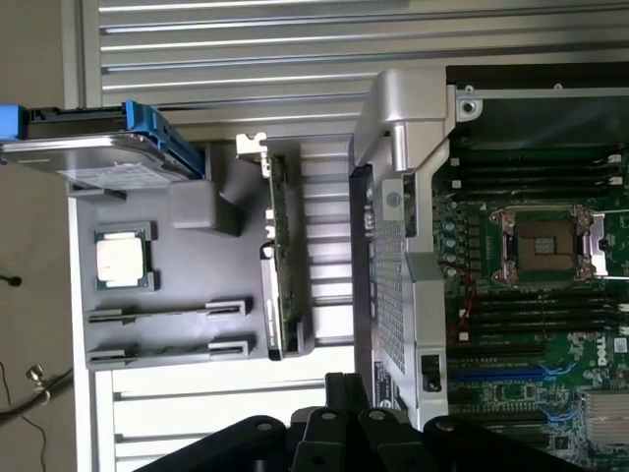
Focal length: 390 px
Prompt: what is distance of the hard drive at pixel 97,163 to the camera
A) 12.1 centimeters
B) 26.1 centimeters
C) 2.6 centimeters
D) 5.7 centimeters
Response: B) 26.1 centimeters

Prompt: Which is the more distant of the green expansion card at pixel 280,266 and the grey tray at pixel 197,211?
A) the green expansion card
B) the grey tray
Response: A) the green expansion card

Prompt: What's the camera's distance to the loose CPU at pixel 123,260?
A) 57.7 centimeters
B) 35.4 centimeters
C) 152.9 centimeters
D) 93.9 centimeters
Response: B) 35.4 centimeters

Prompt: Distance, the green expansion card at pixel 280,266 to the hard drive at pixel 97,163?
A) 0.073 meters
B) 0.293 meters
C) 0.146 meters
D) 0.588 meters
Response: C) 0.146 meters

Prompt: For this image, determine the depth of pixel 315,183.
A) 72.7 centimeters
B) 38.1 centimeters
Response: B) 38.1 centimeters

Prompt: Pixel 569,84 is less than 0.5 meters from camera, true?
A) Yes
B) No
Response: A) Yes

